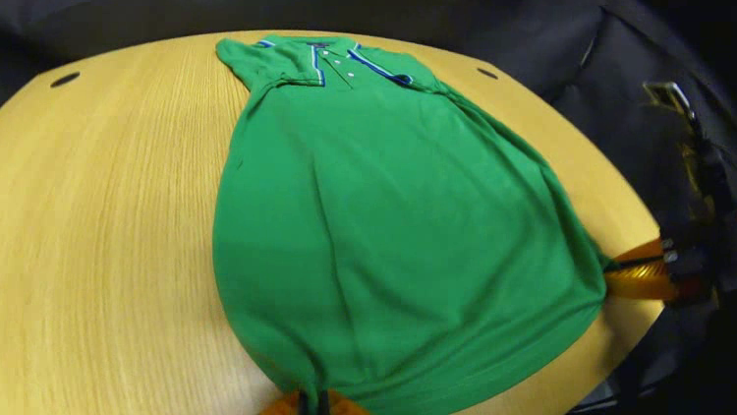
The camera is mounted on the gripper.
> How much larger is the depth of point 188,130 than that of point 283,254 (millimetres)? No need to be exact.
64 millimetres
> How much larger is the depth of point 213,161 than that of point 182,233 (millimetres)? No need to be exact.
48 millimetres
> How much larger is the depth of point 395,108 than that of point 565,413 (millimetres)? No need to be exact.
185 millimetres
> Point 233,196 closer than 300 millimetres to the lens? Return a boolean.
true
